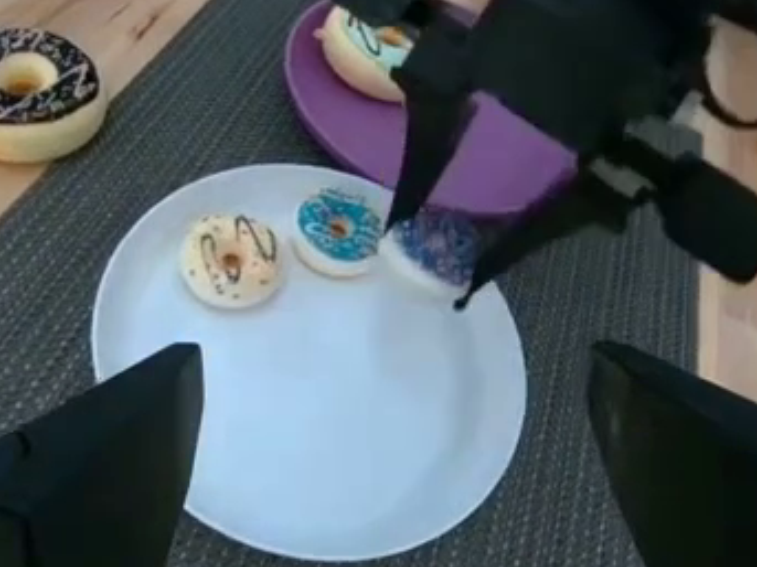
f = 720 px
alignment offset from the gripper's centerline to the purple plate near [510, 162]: Right 3.9 inches, down 1.7 inches
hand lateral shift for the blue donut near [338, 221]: Left 0.4 inches
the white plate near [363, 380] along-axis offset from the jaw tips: 7.7 inches
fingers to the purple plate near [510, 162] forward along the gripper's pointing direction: 13.6 inches
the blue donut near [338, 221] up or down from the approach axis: Down
